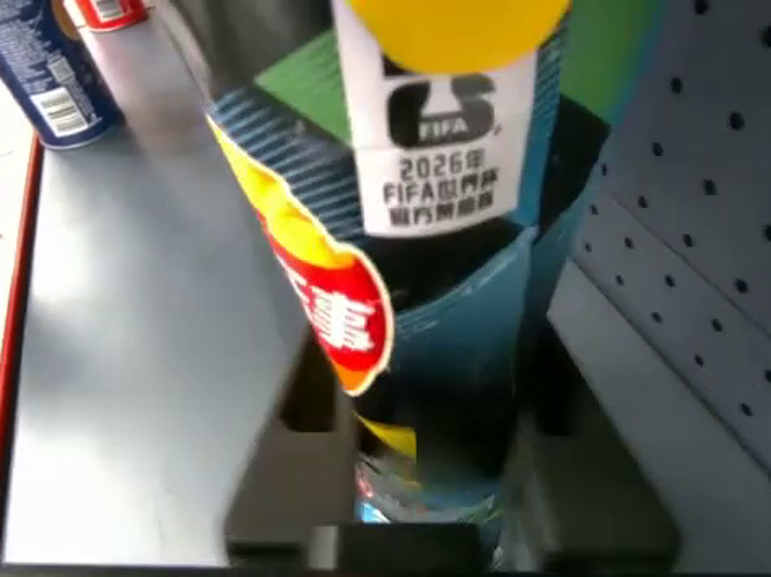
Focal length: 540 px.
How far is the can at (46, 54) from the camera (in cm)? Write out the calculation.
Real size ~ 6.3 cm
Edges: (3, 82), (78, 34)
Apparent size = sqrt((78 - 3)**2 + (82 - 34)**2) = 89 px
Depth = focal length * real size / apparent size = 540 * 6.3 / 89 = 38.2 cm
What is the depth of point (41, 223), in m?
0.367
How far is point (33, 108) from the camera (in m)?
0.397
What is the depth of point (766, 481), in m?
0.203
